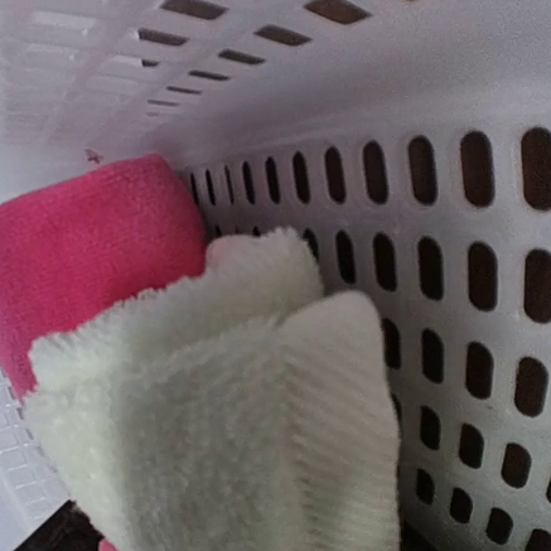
To line the pink towel at x=72, y=249 up with the gripper, the robot's other arm would have to move it in this image to the right.
To line up with the gripper, the white slotted basket at x=421, y=126 must be moved to the left in this image.
To place the white towel at x=214, y=419 at the white slotted basket at x=421, y=126, the robot would have to move it horizontally to the right in the image.
the depth move for the white slotted basket at x=421, y=126 to reach the pink towel at x=72, y=249, relative to the camera, is farther
Sliding the white towel at x=214, y=419 over to the pink towel at x=72, y=249 would move it in the image in this vertical direction: up.
Considering only the image's vertical axis, the way the white slotted basket at x=421, y=126 lies from the pink towel at x=72, y=249 is up.
